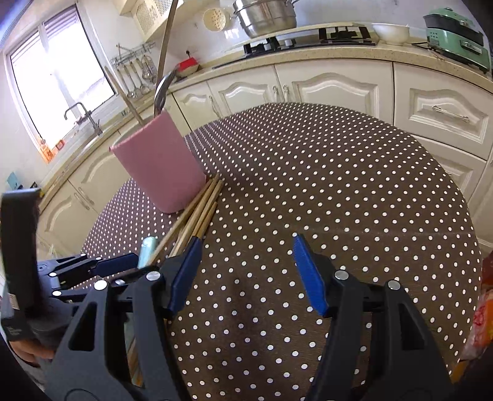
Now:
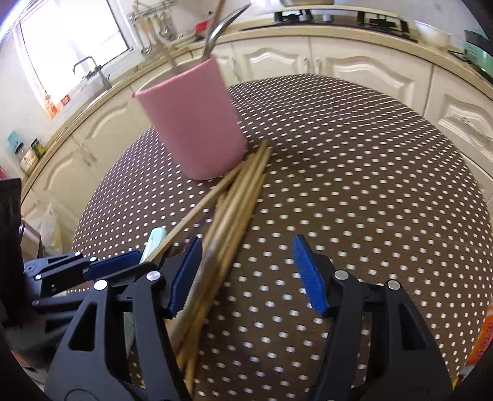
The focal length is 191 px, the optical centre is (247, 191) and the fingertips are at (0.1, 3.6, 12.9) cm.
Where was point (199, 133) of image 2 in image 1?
[160, 175]
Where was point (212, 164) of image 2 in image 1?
[175, 200]
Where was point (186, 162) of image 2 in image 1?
[156, 200]
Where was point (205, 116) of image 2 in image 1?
[163, 161]
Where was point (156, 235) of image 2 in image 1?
[145, 248]
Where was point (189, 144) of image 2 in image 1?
[157, 185]
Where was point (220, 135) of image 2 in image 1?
[177, 175]
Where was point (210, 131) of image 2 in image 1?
[169, 173]
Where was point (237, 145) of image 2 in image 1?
[192, 182]
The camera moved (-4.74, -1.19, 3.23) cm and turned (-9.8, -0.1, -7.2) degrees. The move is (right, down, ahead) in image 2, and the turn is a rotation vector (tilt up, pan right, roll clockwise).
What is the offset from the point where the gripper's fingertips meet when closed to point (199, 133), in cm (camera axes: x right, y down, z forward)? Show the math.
Match in image 1: (160, 175)
Lens distortion: too large to triangulate
Estimated depth ~ 15.1 cm
Right of the camera ~ -4.0 cm
Down from the camera ~ -4.8 cm
From the fingertips = (right, down, depth) - fingertips = (-4.0, -4.8, 15.1) - (0.1, 3.6, 12.9) = (-4.1, -8.4, 2.2) cm
Between the fingers? no
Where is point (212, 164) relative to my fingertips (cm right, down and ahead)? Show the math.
Match in image 1: (175, 200)
Lens distortion: too large to triangulate
Estimated depth ~ 17.9 cm
Right of the camera = (x - centre x) * depth / focal length = (212 - 247) * 17.9 / 191 = -3.3 cm
Down from the camera = (y - centre y) * depth / focal length = (164 - 191) * 17.9 / 191 = -2.5 cm
From the fingertips = (right, down, depth) - fingertips = (-3.3, -2.5, 17.9) - (0.1, 3.6, 12.9) = (-3.4, -6.1, 5.0) cm
Between the fingers? no
